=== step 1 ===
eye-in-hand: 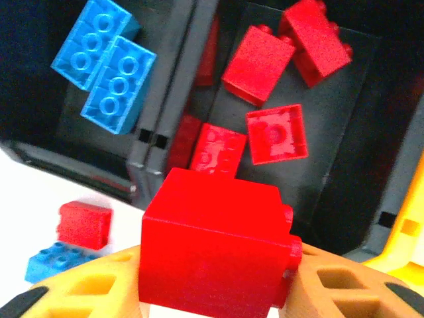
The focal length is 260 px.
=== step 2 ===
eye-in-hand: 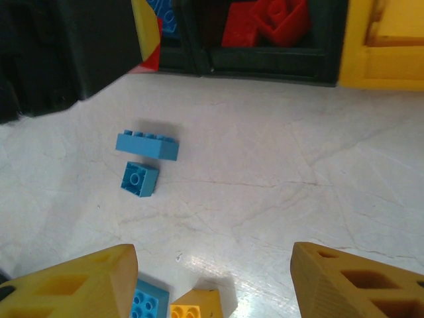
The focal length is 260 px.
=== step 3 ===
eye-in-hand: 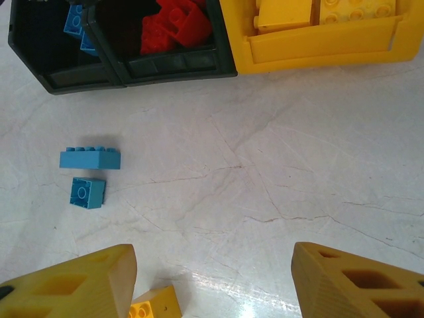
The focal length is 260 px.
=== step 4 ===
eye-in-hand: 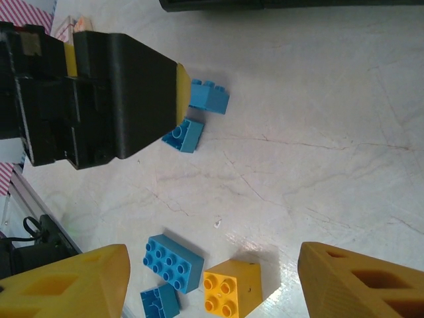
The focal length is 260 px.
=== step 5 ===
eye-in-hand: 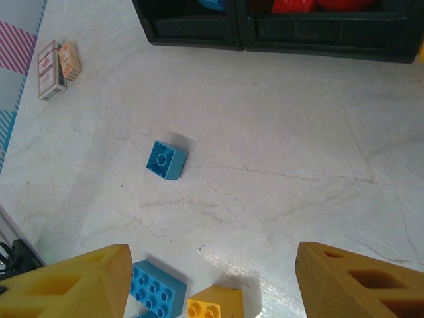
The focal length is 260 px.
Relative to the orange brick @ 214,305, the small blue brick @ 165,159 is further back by 66 mm.
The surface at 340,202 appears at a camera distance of 193 mm.
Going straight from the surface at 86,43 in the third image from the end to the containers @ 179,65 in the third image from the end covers 152 mm.
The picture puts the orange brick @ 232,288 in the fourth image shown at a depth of 191 mm.
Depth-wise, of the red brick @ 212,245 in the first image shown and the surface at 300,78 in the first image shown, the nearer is the red brick @ 212,245 in the first image shown.
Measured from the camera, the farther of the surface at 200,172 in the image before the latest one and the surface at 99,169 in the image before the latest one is the surface at 99,169 in the image before the latest one.
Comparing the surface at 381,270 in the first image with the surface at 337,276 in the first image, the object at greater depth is the surface at 381,270 in the first image.
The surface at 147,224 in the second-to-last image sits 311 mm from the camera.
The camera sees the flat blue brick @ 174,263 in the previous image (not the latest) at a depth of 253 mm.
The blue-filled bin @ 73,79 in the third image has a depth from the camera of 292 mm.
